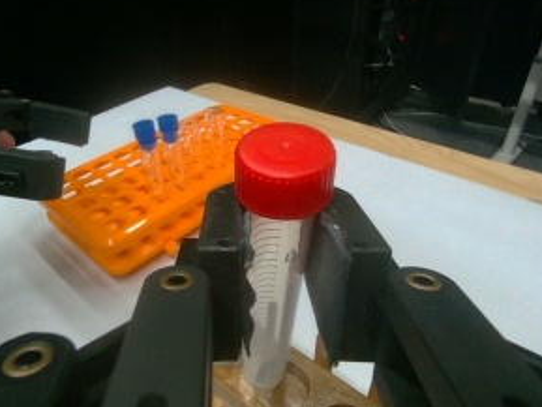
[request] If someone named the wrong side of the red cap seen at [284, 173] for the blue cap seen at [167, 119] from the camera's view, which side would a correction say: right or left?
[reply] left
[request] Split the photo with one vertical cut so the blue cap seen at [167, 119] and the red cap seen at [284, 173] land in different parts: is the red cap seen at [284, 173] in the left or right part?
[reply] right
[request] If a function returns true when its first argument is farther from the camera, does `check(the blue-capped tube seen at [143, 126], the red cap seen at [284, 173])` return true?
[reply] yes
